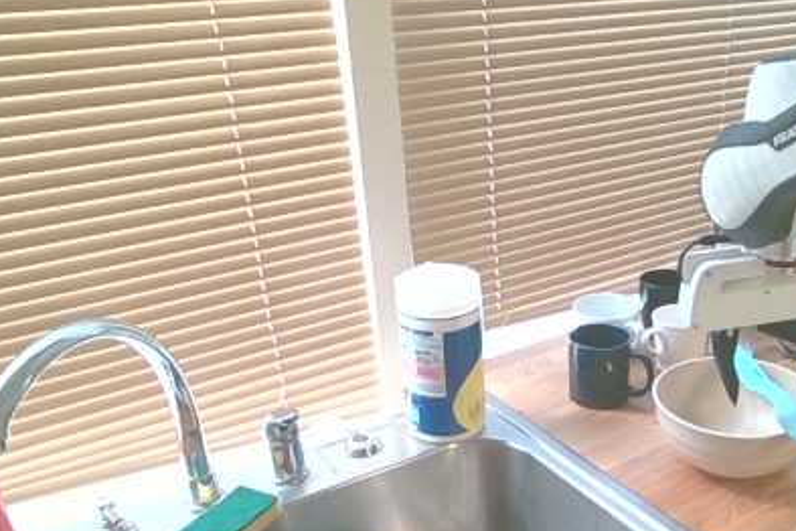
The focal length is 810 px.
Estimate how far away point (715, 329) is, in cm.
80.5
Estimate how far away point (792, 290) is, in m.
0.78
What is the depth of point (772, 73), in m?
0.68
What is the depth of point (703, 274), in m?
0.77
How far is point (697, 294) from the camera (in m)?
0.78
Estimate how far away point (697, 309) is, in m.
0.78
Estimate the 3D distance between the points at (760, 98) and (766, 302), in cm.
19.9
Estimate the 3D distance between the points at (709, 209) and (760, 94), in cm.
13.2
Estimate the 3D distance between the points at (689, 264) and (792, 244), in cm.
9.4
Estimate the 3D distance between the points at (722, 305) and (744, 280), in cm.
3.1
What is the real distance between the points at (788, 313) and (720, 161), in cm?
23.8
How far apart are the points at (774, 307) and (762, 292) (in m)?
0.02
